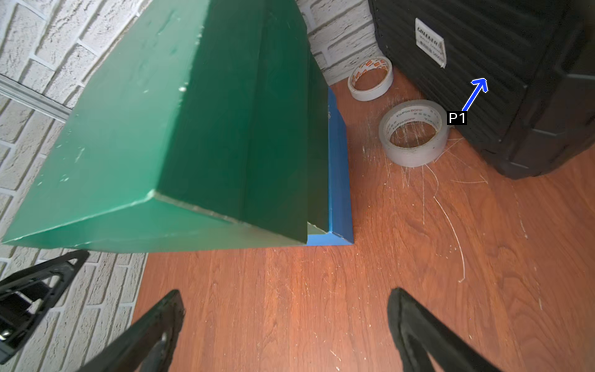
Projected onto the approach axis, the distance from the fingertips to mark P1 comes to 179mm.
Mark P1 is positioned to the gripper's right.
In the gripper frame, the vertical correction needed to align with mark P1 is 80mm up.
